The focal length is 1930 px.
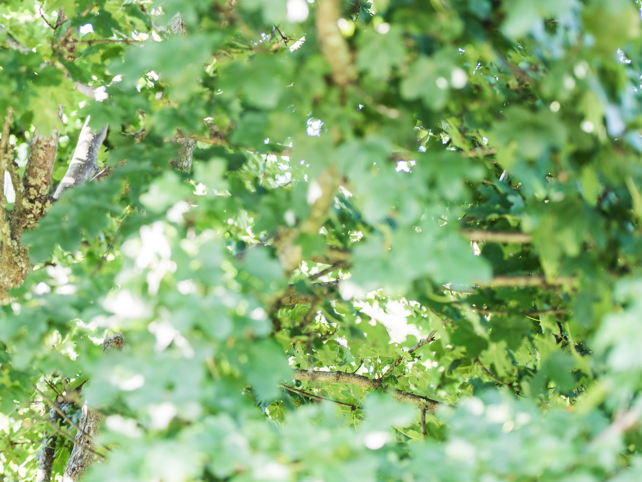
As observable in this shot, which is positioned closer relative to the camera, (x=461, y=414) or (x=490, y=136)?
(x=461, y=414)

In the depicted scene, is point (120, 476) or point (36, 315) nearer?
point (120, 476)

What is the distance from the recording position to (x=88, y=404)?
319 centimetres

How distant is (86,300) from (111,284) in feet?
0.44

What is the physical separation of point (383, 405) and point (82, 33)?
3348 millimetres

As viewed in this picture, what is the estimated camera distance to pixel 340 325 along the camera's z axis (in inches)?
245

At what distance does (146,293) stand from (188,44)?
389 millimetres

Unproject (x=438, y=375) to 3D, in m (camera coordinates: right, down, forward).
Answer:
(0.41, 0.47, 6.82)

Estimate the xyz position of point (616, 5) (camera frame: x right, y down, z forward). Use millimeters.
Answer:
(417, -333, 2760)

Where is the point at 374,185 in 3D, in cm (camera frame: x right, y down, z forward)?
(8, -8, 291)

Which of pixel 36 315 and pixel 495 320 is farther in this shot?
pixel 495 320

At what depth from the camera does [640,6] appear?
720 cm

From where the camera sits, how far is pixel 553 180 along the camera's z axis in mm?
4748

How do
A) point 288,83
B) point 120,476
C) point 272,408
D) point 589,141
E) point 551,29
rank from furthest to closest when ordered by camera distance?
point 272,408
point 551,29
point 288,83
point 589,141
point 120,476

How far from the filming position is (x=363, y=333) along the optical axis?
20.5 feet

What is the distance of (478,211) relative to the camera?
15.6ft

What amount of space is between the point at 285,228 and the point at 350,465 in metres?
1.04

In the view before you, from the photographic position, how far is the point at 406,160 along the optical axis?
5377mm

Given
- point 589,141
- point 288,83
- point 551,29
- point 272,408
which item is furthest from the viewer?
point 272,408

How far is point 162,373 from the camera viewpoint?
2726 mm

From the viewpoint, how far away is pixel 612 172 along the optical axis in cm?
313

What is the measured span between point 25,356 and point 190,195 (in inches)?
24.9

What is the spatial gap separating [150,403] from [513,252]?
6.03 feet
